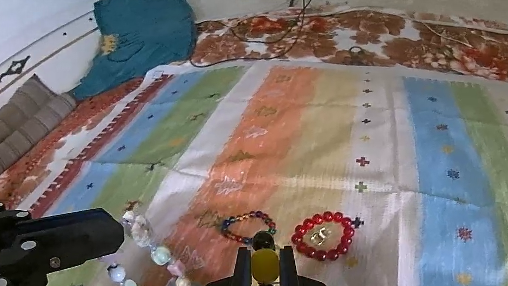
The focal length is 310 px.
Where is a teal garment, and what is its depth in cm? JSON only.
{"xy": [147, 28], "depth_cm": 90.7}
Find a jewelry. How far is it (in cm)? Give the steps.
Location: (318, 238)
Endpoints: (300, 224), (349, 245)
Size in pixels = sqrt((349 - 300)^2 + (245 - 224)^2) = 53 px
True size ≈ 6.6 cm
Depth = focal length * true size / size in pixels = 310 * 6.6 / 53 = 38.6 cm
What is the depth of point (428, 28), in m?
0.734
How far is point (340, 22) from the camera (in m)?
0.849
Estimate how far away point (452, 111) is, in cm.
51.5
